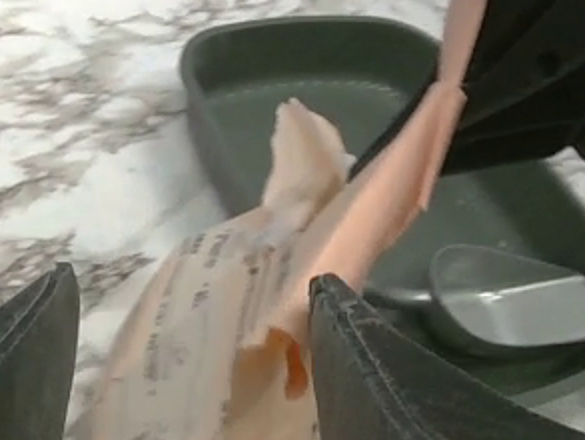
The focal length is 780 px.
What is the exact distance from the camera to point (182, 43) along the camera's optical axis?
688 mm

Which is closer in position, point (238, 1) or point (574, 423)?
point (574, 423)

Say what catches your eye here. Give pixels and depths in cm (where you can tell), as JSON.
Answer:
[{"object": "bag", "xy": [220, 395]}, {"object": "litter box", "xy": [324, 69], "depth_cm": 69.6}]

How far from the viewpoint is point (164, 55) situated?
0.671m

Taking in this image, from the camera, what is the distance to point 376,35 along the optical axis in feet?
2.276

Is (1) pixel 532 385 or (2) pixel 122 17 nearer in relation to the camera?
(1) pixel 532 385

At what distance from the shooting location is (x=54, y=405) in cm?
12.7

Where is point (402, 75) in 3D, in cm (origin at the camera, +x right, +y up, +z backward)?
(9.8, 13.1, -71.2)

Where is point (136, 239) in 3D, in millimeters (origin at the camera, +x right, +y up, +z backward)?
(-107, -13, -532)

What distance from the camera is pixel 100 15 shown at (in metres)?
0.680

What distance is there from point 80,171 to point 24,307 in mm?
451

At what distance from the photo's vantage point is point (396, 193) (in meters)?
0.211

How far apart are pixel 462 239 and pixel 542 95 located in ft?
1.200

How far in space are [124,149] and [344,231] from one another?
1.347ft

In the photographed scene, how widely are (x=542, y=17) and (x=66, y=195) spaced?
1.259ft

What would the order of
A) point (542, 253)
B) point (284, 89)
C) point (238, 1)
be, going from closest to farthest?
point (542, 253) < point (284, 89) < point (238, 1)

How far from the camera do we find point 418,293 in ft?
1.733

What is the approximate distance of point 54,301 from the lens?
126 millimetres
